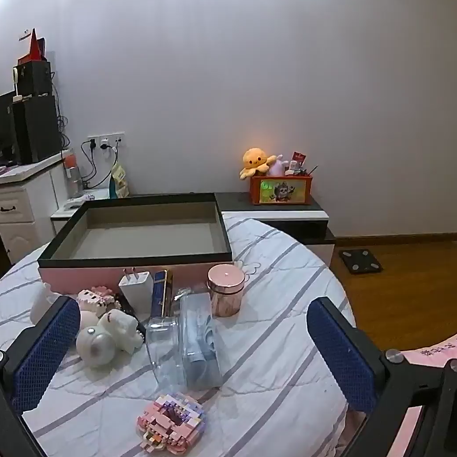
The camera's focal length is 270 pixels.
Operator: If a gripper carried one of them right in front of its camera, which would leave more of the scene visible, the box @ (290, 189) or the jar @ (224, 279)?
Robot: The jar.
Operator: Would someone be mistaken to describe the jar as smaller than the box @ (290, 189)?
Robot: No.
